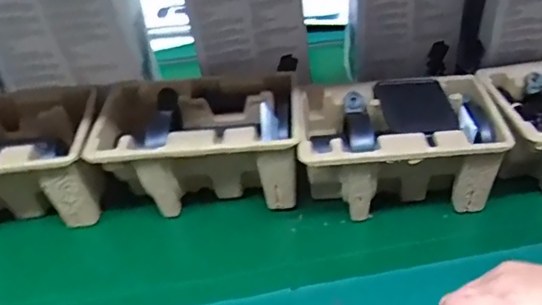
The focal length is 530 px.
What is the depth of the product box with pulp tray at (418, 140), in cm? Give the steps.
Edges: (296, 155), (514, 138)
Actual span ≈ 25.7 cm
Span in pixels = √((514 − 296)² + (155 − 138)²) = 219 px
Depth = focal length × actual span / span in pixels = 530 × 25.7 / 219 = 62.2 cm
